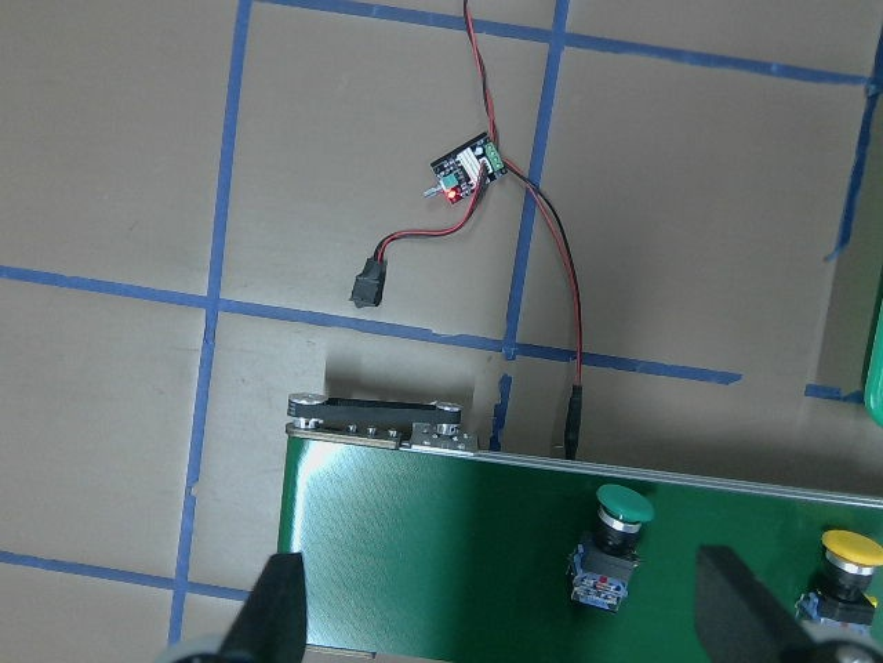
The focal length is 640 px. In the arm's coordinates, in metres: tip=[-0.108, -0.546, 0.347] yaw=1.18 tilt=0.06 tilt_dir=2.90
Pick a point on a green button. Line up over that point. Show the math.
Green button: pixel (627, 504)
Spot straight below the gripper: (468, 383)
Offset right in the picture ≈ 0.101 m
Offset up in the picture ≈ -0.070 m
Picture right, in the arm's axes = (cos(yaw), sin(yaw)) = (cos(1.18), sin(1.18)) = (0.381, 0.925)
Picture up, in the arm's axes = (-sin(yaw), cos(yaw)) = (-0.925, 0.381)
Move = offset right × picture right + offset up × picture up = 0.101 × (0.381, 0.925) + (-0.070) × (-0.925, 0.381) = (0.103, 0.067) m
Target = tip + move = (-0.108, -0.546) + (0.103, 0.067) = (-0.005, -0.479) m
Distance to move = √(0.103² + 0.067²) = 0.123 m
Lined up before the move (within 0.02 m)? 0.123 ≥ 0.02, so no
